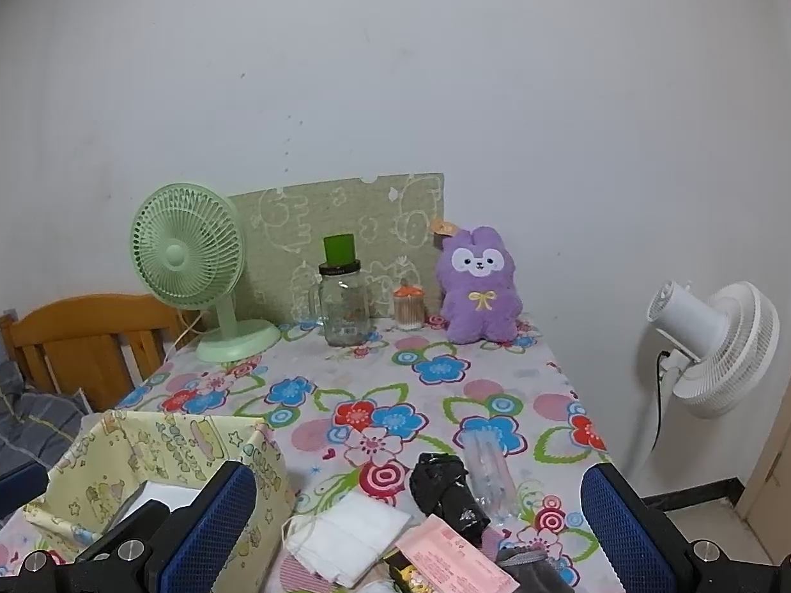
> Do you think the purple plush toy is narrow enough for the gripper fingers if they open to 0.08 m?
nope
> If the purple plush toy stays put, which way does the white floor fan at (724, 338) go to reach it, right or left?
left
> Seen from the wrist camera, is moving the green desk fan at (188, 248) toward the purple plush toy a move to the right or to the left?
right
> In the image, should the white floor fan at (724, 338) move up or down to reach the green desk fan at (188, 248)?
up
